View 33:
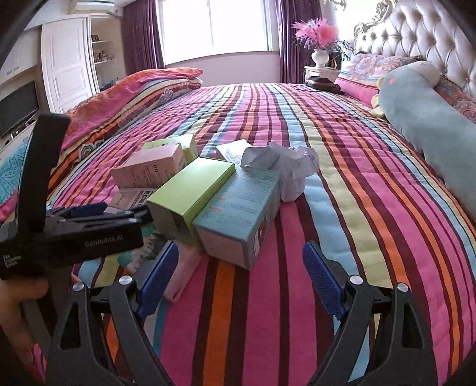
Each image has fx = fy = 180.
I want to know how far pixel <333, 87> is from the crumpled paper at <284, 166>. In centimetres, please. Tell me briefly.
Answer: It comes to 102.3 centimeters.
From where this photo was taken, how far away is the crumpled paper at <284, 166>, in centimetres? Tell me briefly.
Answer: The camera is 17.3 centimeters from the crumpled paper at <284, 166>.
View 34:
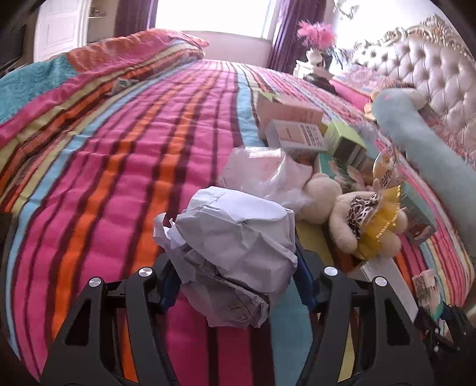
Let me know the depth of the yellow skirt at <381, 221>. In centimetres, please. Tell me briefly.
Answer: 10.9 centimeters from the camera.
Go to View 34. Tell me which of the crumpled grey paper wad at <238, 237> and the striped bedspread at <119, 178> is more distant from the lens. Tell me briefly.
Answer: the striped bedspread
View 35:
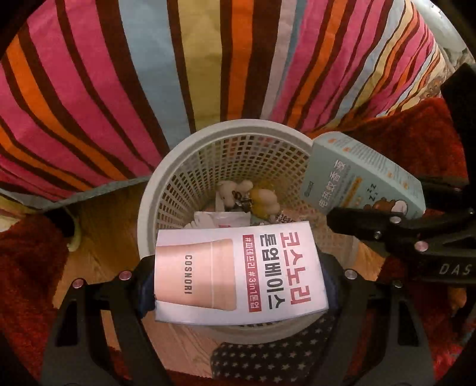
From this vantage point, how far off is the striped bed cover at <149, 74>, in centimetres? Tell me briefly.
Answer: The depth is 10.6 centimeters.
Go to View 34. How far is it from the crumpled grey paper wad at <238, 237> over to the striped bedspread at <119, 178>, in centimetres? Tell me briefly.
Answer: They're about 15.7 centimeters apart.
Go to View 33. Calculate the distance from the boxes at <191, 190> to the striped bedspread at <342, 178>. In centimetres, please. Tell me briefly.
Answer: I'd say 20.9 centimeters.
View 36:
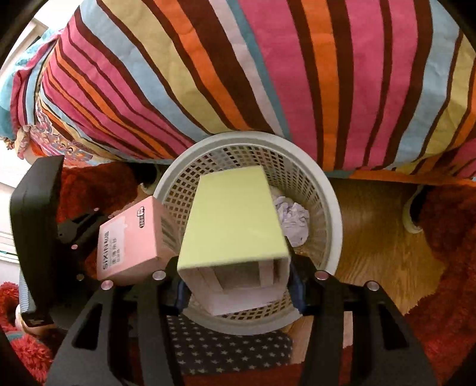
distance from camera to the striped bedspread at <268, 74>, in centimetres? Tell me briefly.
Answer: 12.1 centimeters.
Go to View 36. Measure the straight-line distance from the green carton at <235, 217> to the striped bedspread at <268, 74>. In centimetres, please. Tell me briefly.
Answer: They're about 11.4 centimeters apart.
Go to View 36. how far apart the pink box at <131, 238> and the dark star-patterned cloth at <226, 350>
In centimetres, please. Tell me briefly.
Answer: Straight line: 19.5 centimeters.
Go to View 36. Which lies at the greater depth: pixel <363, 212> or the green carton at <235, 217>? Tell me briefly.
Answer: My answer is pixel <363, 212>.
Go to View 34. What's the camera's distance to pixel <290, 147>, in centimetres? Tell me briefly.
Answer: Roughly 21.8 centimeters from the viewpoint.
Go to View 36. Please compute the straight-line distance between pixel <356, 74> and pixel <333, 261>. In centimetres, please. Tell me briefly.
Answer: Estimated: 16.4 centimeters.
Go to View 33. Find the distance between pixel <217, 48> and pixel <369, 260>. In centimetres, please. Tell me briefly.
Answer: Close to 284.0 centimeters.
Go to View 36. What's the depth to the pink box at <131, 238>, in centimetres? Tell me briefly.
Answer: The depth is 12.2 centimeters.
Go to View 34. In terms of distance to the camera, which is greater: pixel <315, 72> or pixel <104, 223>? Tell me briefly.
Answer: Farther: pixel <315, 72>
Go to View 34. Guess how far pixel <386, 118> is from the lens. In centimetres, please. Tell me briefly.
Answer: It's roughly 56.7 centimeters from the lens.
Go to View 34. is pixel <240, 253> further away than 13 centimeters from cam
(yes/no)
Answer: No.
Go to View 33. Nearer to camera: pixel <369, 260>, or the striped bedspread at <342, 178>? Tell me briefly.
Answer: Pixel <369, 260> sits closer.
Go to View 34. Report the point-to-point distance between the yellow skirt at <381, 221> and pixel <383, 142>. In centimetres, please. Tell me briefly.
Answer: Around 58.2 centimeters.
